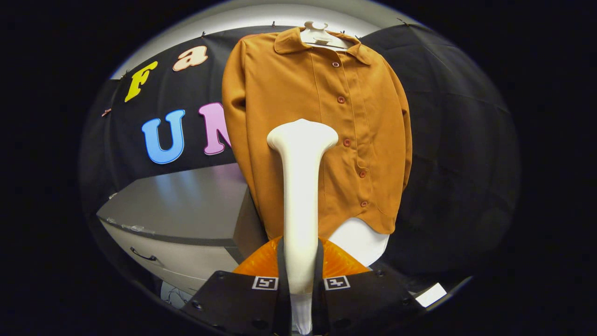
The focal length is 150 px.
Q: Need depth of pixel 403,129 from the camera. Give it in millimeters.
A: 314 millimeters
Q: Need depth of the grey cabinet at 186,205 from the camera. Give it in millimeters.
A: 193 millimeters
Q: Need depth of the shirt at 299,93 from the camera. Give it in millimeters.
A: 248 millimeters
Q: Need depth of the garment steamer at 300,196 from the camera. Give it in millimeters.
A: 131 millimeters
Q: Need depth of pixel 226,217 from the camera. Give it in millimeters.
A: 169 millimeters
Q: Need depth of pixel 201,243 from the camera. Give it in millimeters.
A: 125 millimeters
